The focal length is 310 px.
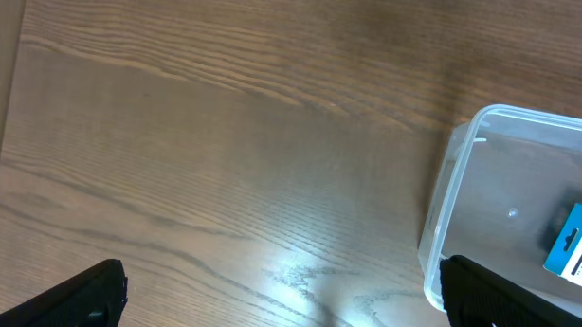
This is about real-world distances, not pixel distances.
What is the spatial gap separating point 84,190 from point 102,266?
0.453 meters

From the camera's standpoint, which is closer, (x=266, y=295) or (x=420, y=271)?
(x=420, y=271)

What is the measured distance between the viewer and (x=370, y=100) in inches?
14.52

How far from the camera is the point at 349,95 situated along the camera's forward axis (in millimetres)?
374

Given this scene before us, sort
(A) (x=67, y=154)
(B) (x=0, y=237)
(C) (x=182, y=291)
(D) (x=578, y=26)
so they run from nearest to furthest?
(D) (x=578, y=26), (C) (x=182, y=291), (A) (x=67, y=154), (B) (x=0, y=237)

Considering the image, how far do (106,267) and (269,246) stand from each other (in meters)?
0.328

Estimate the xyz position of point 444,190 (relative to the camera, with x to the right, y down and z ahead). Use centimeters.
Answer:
(16.6, 2.9, 33.2)

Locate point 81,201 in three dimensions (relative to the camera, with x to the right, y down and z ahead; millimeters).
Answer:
(-312, 57, 459)

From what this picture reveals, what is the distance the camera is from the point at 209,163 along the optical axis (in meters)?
0.414

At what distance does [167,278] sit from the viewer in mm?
435

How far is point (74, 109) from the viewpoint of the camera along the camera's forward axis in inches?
17.92

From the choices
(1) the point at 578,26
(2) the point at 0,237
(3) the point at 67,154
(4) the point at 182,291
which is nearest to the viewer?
(1) the point at 578,26

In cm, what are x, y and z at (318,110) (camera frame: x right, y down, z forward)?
(3.4, -6.6, 38.2)

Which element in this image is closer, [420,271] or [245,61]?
[420,271]

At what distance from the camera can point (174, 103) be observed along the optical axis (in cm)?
42.1

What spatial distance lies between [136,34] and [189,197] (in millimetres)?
240

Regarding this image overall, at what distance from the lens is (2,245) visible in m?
0.493

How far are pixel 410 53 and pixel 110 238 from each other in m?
0.480

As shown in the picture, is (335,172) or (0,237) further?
(0,237)

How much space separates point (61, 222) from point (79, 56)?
251 millimetres

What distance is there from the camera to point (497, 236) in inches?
13.62

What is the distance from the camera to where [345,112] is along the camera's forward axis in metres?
0.375

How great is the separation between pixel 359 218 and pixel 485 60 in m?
0.231
